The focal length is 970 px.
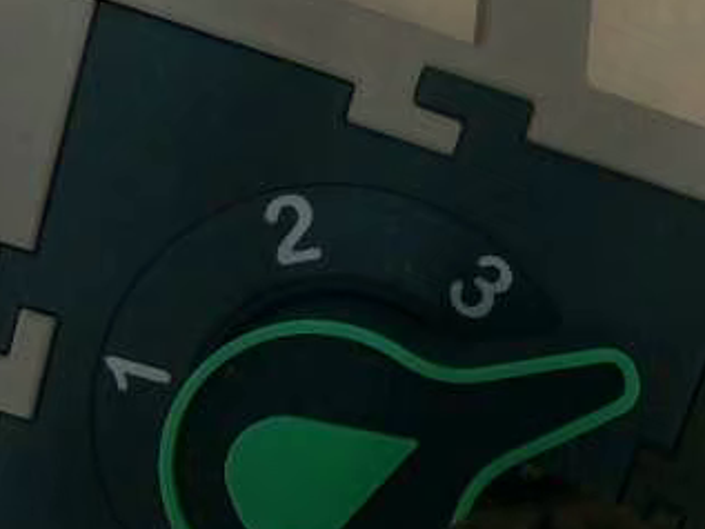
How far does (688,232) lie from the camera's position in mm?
138

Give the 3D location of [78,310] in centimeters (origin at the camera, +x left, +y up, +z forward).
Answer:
(3.9, -0.7, 14.7)

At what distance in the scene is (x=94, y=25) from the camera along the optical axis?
0.462 feet

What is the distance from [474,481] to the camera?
0.13 m

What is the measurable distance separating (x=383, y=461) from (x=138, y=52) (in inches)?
2.60

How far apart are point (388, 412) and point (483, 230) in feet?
0.10

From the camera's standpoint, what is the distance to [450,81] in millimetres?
138

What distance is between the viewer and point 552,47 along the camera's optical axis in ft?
0.45

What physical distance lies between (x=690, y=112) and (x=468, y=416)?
0.12m

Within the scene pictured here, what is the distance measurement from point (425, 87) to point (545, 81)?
0.056 feet

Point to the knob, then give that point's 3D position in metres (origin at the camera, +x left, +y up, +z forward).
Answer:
[296,478], at (0.007, -0.028, 0.126)

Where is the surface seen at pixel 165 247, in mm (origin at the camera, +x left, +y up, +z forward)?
(26, 2, 144)

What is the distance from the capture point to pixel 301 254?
0.468 ft

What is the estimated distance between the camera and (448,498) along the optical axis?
0.424 ft

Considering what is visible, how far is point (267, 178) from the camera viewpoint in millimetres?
142
